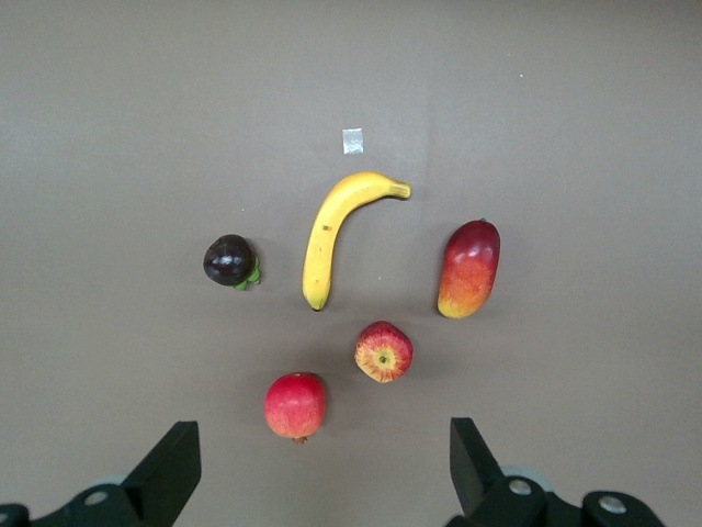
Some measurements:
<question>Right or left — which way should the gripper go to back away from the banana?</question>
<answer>left</answer>
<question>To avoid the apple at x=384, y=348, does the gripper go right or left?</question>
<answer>left</answer>
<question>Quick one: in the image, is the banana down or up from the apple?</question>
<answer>up</answer>
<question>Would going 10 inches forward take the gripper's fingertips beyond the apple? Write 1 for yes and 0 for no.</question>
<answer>0</answer>
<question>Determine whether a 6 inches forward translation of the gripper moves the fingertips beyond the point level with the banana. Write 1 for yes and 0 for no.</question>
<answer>0</answer>
